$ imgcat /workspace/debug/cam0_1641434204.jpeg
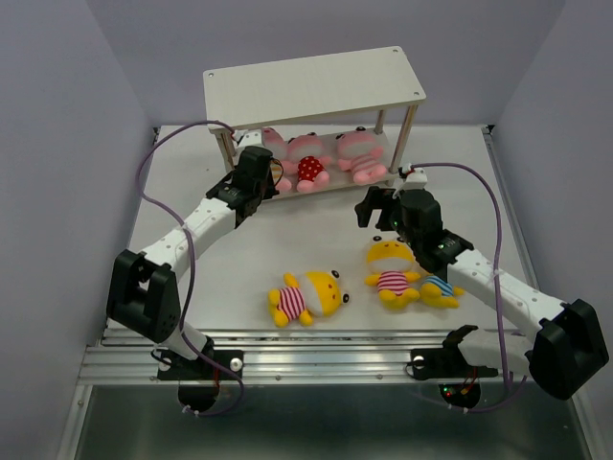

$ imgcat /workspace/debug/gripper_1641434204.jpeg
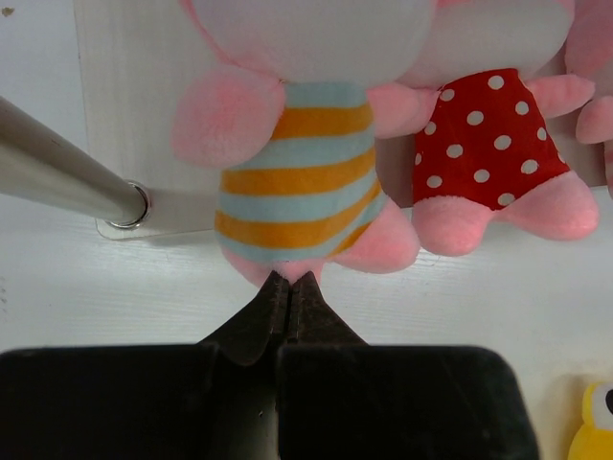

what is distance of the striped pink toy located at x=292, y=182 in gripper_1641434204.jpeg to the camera Close to 13 centimeters.
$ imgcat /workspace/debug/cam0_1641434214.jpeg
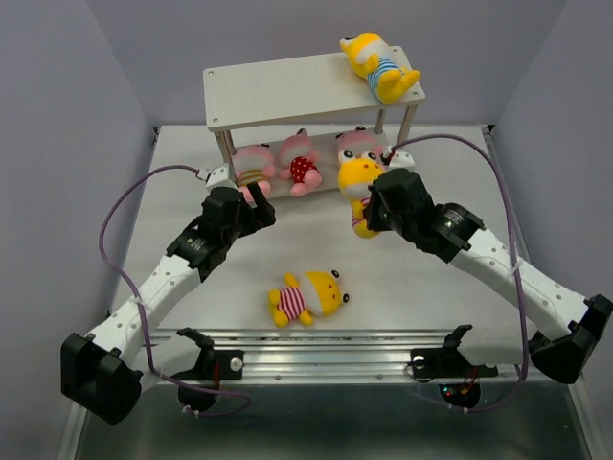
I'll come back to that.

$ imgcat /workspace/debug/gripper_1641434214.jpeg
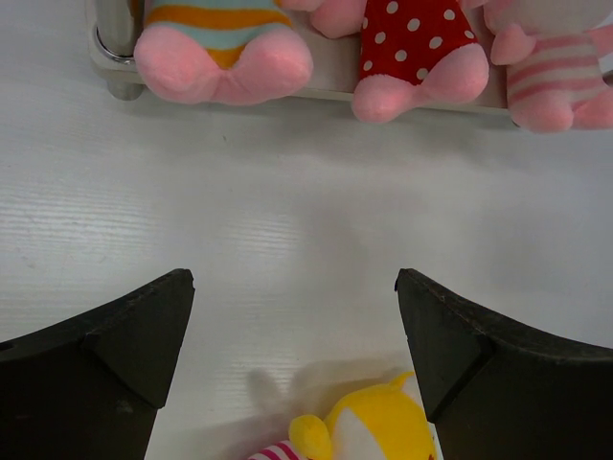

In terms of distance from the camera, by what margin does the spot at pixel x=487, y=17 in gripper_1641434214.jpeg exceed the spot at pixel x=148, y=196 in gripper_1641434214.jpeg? By about 5 centimeters.
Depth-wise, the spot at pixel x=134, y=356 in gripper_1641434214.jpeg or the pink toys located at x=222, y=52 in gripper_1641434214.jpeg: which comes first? Should be the spot at pixel x=134, y=356 in gripper_1641434214.jpeg.
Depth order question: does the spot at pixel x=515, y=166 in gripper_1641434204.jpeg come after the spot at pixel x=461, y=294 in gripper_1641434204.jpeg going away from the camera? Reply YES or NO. NO.
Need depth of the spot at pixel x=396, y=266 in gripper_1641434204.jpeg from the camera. 17 centimeters.
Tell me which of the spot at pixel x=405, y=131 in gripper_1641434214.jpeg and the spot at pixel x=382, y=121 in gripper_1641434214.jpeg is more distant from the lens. The spot at pixel x=405, y=131 in gripper_1641434214.jpeg is deeper.
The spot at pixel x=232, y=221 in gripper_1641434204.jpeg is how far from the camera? Depth: 14 centimeters.
